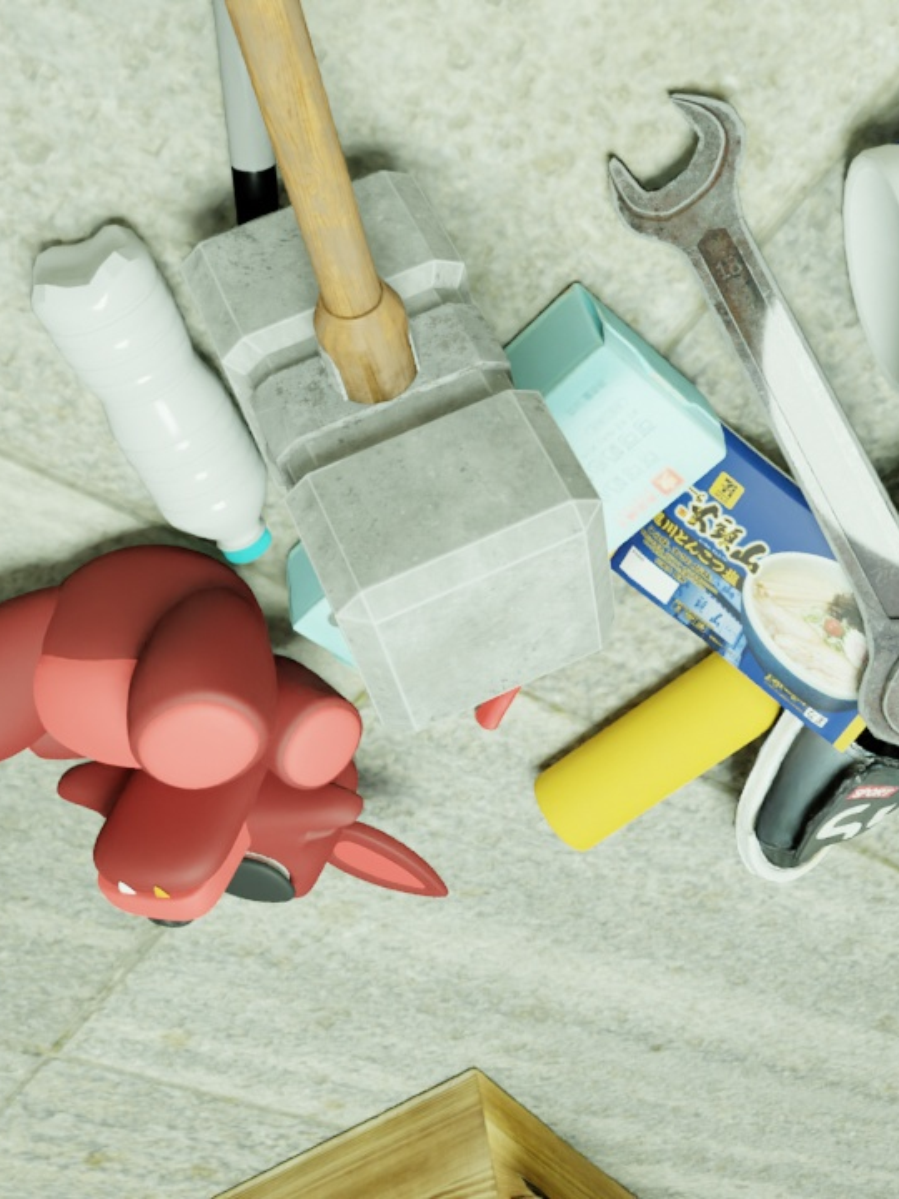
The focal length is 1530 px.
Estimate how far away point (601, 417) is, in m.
0.58
